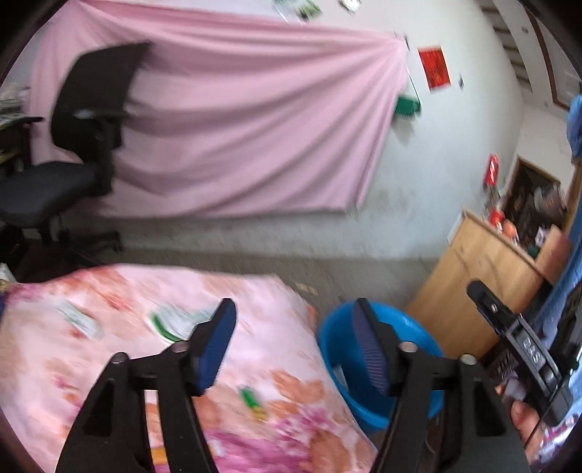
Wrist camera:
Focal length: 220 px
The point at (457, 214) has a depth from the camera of 1.9 metres.
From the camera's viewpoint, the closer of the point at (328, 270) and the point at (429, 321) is the point at (429, 321).
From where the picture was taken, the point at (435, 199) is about 1.6 metres away.
